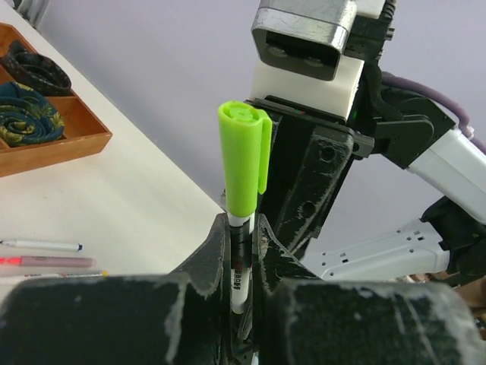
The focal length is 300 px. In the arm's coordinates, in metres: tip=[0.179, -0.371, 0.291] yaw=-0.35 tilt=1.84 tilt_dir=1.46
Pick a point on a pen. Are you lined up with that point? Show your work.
Pen: at (23, 243)
Going straight down, the gripper lands: below the image
Error right in the image ~ -0.100 m
Error up in the image ~ 0.136 m
Image right, in the arm's axes = (cos(yaw), sin(yaw)) = (cos(-0.35), sin(-0.35)) = (0.939, -0.343)
Image up, in the arm's axes = (-sin(yaw), cos(yaw)) = (0.343, 0.939)
Move = error right * image right + error up * image up = -0.100 * (0.939, -0.343) + 0.136 * (0.343, 0.939) = (-0.047, 0.162) m
New position = tip + move = (0.179, -0.371) + (-0.047, 0.162) = (0.132, -0.209) m
Length of the move = sqrt((-0.047)**2 + 0.162**2) = 0.169 m
Lined up (within 0.02 m)? 0.169 >= 0.02, so no
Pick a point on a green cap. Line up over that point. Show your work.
Green cap: at (245, 125)
Going straight down, the gripper lands: below the image
Error right in the image ~ -0.041 m
Error up in the image ~ -0.043 m (as if seen from straight overhead; perspective puts the point's pixel above the landing spot)
Image right, in the arm's axes = (cos(yaw), sin(yaw)) = (cos(-0.35), sin(-0.35)) = (0.939, -0.343)
Image up, in the arm's axes = (-sin(yaw), cos(yaw)) = (0.343, 0.939)
Move = error right * image right + error up * image up = -0.041 * (0.939, -0.343) + (-0.043) * (0.343, 0.939) = (-0.053, -0.026) m
New position = tip + move = (0.179, -0.371) + (-0.053, -0.026) = (0.126, -0.397) m
Length of the move = sqrt((-0.053)**2 + (-0.026)**2) = 0.059 m
Lined up already (within 0.02 m)? 0.059 >= 0.02, so no
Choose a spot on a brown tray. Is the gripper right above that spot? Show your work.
Brown tray: at (85, 137)
Going straight down, the gripper lands: below the image
Error right in the image ~ -0.135 m
Error up in the image ~ 0.312 m
Image right, in the arm's axes = (cos(yaw), sin(yaw)) = (cos(-0.35), sin(-0.35)) = (0.939, -0.343)
Image up, in the arm's axes = (-sin(yaw), cos(yaw)) = (0.343, 0.939)
Move = error right * image right + error up * image up = -0.135 * (0.939, -0.343) + 0.312 * (0.343, 0.939) = (-0.020, 0.339) m
New position = tip + move = (0.179, -0.371) + (-0.020, 0.339) = (0.159, -0.032) m
Length of the move = sqrt((-0.020)**2 + 0.339**2) = 0.340 m
Lined up (within 0.02 m)? 0.340 >= 0.02, so no
